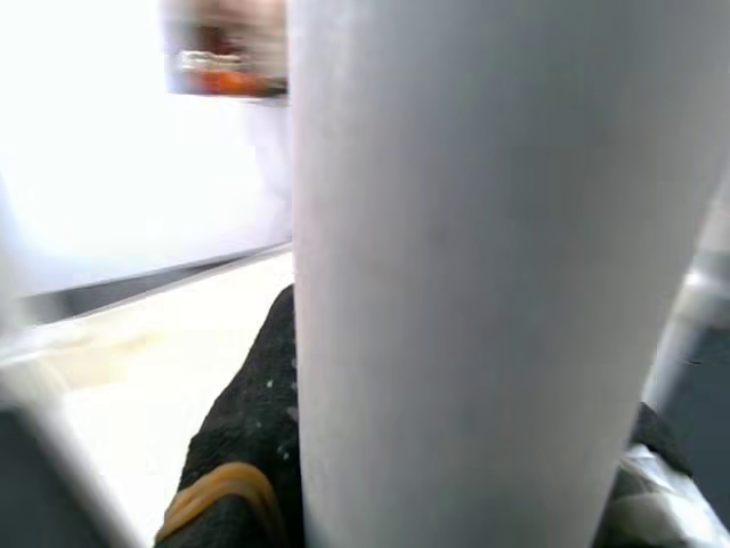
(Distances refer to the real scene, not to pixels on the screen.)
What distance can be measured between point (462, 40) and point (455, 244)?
0.019 metres

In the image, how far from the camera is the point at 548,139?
43 mm

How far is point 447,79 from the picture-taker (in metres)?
0.043

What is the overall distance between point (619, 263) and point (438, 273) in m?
0.019

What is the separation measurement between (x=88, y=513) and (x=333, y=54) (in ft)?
0.816

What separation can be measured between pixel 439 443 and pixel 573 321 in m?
0.021

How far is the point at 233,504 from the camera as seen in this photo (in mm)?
54

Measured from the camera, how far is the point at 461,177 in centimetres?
4.5

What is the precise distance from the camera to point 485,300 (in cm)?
4.9

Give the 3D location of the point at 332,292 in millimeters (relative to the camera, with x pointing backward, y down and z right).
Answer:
(-56, 3, -4)

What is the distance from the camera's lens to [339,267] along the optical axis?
54 mm

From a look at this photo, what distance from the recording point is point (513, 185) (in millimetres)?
45

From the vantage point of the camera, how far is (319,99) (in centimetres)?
5.0

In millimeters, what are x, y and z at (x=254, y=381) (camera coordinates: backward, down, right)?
(-62, 15, -15)

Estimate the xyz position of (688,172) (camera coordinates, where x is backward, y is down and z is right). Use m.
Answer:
(-0.047, -0.010, 0.033)

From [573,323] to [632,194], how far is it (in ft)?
0.047

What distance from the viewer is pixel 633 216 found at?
0.047 meters
